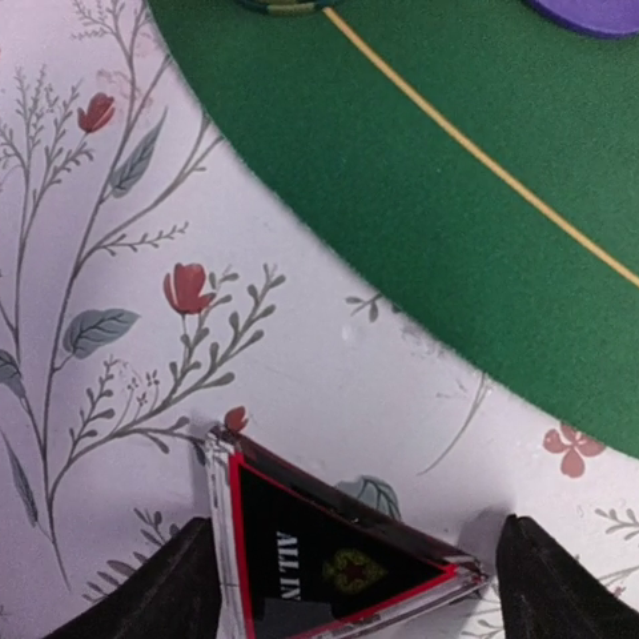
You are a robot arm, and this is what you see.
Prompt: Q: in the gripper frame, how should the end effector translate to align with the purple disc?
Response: right 5.7 cm, up 11.5 cm

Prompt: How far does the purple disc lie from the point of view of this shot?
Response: around 8.2 cm

